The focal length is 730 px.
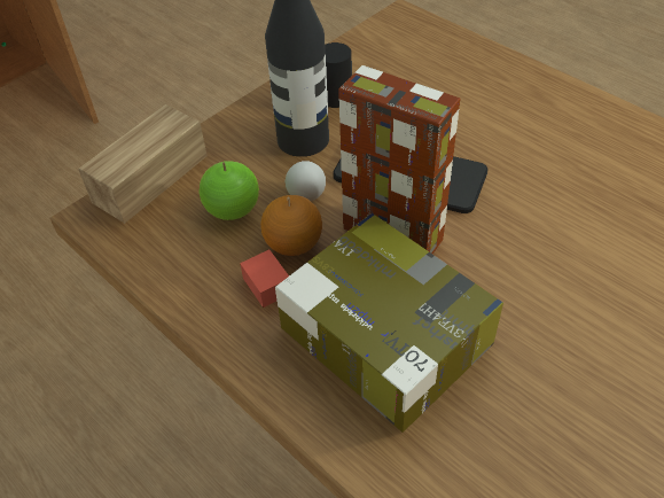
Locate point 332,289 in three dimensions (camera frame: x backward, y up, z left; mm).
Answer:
(-620, -34, 0)

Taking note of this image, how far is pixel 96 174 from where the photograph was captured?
2.428 ft

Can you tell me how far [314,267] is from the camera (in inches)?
25.04

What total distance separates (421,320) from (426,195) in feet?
0.38

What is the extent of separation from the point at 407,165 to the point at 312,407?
8.73 inches

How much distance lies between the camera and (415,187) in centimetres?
64.7

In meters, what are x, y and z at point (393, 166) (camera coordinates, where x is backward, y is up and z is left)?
(-0.644, 0.072, -0.054)

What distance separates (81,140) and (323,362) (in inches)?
60.69

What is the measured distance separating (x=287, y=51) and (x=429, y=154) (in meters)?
0.20

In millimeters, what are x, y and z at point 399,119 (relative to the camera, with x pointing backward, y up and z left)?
(-603, 106, -55)

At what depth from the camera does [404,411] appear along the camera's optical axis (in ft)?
1.88

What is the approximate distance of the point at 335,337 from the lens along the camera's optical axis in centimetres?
59.1

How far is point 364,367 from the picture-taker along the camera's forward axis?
582 mm

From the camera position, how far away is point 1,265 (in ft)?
5.54

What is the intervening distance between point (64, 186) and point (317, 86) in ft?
4.21

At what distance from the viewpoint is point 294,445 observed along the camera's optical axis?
0.60m

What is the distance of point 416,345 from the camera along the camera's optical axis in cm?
58.0
